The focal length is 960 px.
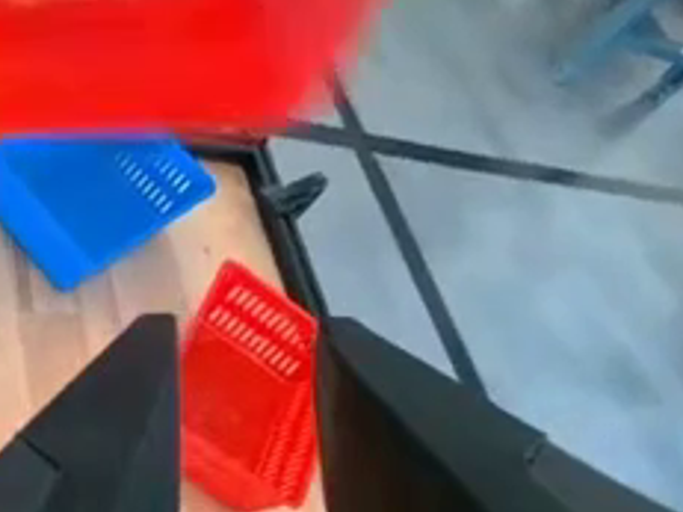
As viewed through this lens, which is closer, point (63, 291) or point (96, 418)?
point (96, 418)

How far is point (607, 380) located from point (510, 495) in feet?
8.282

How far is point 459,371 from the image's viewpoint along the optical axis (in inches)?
85.41

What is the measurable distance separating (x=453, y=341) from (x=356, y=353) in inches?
84.23

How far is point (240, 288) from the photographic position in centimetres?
69.2

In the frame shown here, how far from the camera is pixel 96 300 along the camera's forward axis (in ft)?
2.168

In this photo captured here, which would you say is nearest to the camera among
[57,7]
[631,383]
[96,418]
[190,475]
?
[96,418]

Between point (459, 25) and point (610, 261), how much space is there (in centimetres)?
92.5

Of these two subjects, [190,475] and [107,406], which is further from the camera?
[190,475]

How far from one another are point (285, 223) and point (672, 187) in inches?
110.88

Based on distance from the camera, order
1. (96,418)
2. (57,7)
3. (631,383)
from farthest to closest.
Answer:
(631,383)
(57,7)
(96,418)

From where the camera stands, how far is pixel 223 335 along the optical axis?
70.5 centimetres

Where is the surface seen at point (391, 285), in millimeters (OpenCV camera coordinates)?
(100, 64, 2213)

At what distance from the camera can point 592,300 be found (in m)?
2.679

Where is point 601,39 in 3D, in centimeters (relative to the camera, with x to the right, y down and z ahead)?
(84.1, -72.3, 337.8)

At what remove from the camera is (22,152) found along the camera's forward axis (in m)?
0.664

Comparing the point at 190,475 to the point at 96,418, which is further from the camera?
the point at 190,475

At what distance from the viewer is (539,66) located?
3399 millimetres

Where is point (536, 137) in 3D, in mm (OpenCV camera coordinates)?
(571, -364, 3067)

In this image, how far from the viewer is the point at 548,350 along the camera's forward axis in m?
2.419

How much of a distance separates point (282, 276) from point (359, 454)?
2.308 feet

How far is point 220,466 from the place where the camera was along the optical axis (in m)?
0.598

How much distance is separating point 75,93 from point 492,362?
7.002 ft
